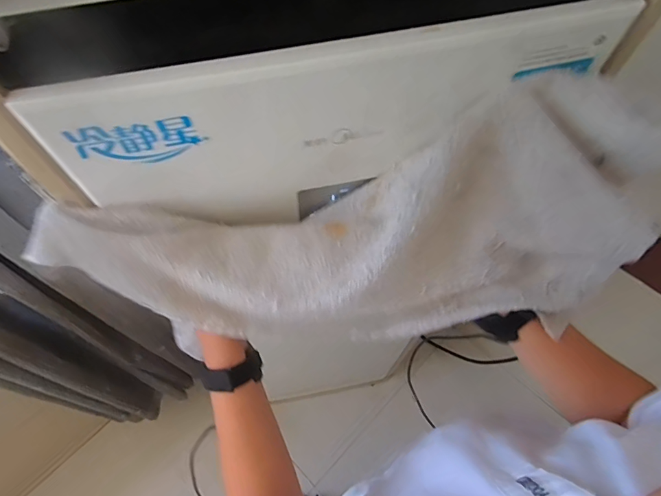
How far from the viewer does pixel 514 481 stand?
0.939ft

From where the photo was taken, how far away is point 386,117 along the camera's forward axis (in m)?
0.323

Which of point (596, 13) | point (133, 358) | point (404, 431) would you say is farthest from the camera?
point (404, 431)

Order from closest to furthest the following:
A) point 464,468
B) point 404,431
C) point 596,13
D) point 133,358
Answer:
1. point 596,13
2. point 464,468
3. point 133,358
4. point 404,431

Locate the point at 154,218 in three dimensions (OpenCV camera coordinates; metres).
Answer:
(-0.155, -0.026, 0.359)

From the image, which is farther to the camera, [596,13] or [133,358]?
[133,358]

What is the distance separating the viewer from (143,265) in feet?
1.158

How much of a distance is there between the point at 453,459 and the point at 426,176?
0.244 metres

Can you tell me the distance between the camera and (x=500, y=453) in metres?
0.344

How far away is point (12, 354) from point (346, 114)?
79.8 centimetres

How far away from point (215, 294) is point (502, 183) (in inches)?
10.12

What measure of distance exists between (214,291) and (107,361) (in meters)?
0.862

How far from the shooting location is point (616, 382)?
43.3 cm

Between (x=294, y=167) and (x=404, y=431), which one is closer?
(x=294, y=167)

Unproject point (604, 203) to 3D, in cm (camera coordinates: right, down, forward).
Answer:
(20.4, -3.3, 32.4)

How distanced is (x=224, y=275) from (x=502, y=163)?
24.4 centimetres

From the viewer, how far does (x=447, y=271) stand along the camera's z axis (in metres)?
0.368

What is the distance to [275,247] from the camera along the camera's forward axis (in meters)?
0.362

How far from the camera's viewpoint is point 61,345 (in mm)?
912

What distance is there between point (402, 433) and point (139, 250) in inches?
62.39

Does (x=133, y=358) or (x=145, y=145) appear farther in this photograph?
(x=133, y=358)

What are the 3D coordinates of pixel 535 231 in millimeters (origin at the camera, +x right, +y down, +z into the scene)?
(167, -13, 352)

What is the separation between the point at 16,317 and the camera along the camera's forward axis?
2.673 ft
